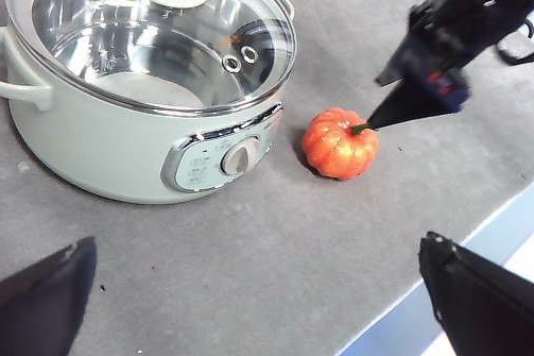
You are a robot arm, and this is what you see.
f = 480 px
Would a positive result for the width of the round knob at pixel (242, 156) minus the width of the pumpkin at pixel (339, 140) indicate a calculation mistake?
yes
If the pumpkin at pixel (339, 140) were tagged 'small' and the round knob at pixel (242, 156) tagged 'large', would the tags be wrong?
yes
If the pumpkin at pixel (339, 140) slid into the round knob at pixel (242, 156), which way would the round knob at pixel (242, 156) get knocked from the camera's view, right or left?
left
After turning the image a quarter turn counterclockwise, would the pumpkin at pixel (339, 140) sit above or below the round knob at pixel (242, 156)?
above
